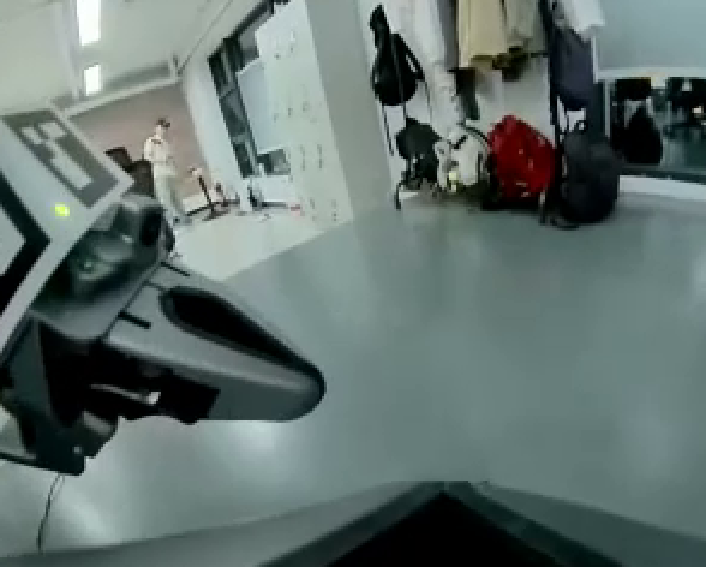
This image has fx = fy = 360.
I want to know how far the spot at (435, 150) is from the camera.
Answer: 6.7 feet
How far from the camera would you say the spot at (308, 323) is?
Answer: 4.3 feet
Say whether the spot at (236, 457) is located less than 1.8 feet from the camera that shot this. True or false?
Answer: false
depth of the spot at (656, 193) relative to the spot at (534, 414), how much more
Answer: 3.0 feet
